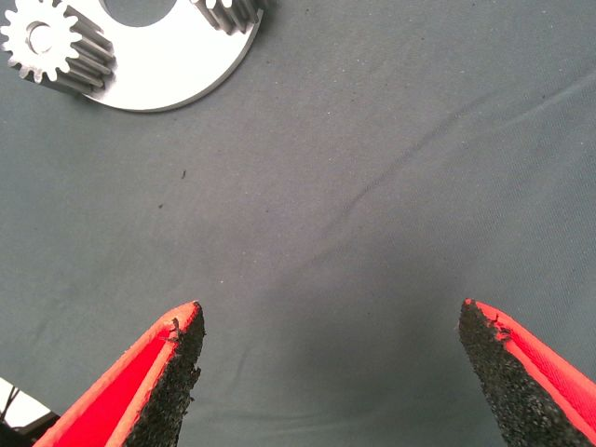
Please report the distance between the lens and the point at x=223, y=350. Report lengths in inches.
8.3 inches
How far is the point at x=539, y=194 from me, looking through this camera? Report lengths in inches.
7.4 inches
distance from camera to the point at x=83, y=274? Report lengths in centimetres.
21.3 centimetres
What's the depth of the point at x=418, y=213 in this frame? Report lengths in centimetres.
19.3 centimetres
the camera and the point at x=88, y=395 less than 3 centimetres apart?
no
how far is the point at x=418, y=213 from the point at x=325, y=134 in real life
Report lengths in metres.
0.066 metres
